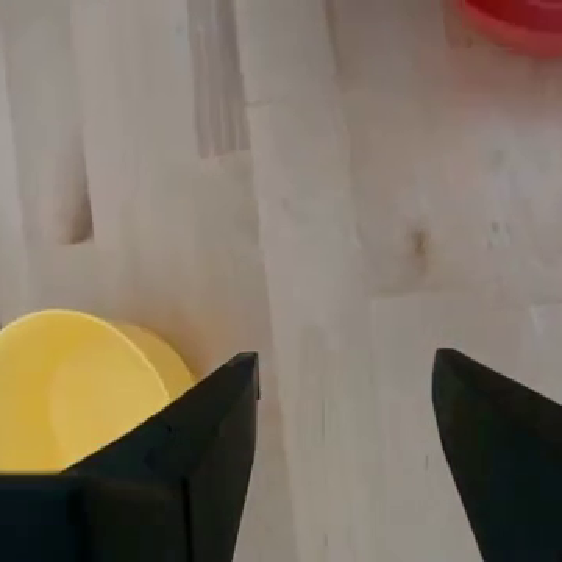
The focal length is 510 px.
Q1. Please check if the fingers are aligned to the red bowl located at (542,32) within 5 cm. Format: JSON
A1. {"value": false}

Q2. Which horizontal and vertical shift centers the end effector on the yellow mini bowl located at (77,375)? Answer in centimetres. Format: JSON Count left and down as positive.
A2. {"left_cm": 12.8, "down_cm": 8.7}

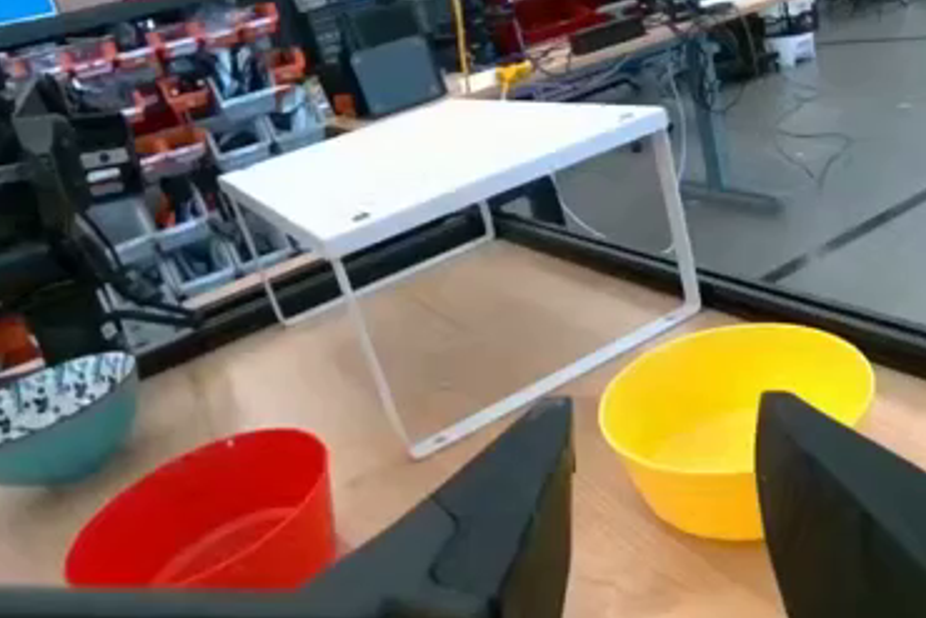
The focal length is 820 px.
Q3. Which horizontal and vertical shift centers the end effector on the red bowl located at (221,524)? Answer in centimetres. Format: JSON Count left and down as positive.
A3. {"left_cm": 19.9, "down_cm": 20.9}

